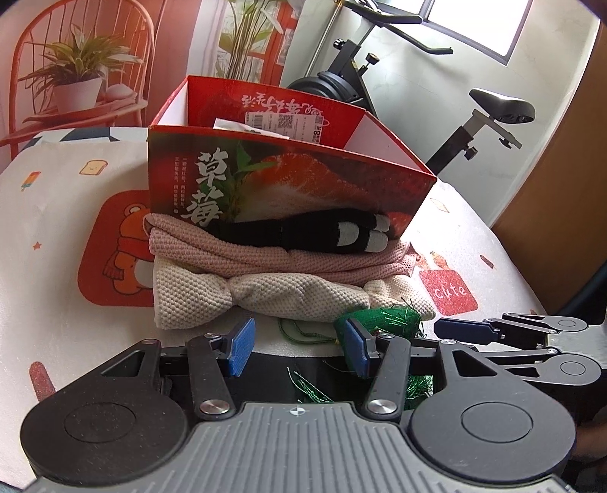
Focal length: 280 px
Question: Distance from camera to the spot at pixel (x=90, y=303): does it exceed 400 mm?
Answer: No.

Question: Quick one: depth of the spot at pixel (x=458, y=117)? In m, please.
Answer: 0.979 m.

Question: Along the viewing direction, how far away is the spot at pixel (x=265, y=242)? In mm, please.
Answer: 268 mm.

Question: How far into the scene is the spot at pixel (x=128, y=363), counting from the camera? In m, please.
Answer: 0.076 m.

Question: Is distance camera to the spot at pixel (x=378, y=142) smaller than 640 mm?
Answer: Yes.

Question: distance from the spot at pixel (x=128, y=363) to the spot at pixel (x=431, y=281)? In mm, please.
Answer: 374 mm.

